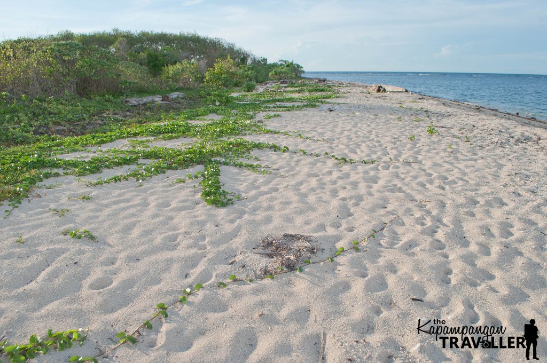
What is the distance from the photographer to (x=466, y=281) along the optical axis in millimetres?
2895

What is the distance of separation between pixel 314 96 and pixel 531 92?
29385 mm

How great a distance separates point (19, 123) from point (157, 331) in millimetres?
8473

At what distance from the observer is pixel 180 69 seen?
686 inches

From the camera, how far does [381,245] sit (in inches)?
135

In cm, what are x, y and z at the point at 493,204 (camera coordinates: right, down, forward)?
(300, 31, 436)

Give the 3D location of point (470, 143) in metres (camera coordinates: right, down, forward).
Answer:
(4.66, -0.90, 7.56)

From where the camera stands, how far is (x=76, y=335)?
7.20ft

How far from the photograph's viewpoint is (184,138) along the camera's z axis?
7.46 metres

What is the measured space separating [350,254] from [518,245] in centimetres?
186

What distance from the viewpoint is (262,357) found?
2154 mm

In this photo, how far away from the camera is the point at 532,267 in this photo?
10.1 ft

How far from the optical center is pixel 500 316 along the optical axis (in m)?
2.51

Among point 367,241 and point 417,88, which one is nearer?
point 367,241

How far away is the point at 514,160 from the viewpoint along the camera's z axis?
6.35 m

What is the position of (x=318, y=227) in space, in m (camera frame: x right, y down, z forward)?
(0.53, 0.54, 3.78)

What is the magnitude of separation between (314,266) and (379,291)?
62 centimetres

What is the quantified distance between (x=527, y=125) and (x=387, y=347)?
12500 millimetres

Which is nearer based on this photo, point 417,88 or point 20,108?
point 20,108

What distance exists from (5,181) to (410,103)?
15053mm

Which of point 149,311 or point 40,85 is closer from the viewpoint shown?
point 149,311

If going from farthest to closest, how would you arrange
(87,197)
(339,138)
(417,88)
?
(417,88), (339,138), (87,197)

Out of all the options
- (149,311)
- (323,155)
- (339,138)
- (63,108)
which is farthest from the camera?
(63,108)
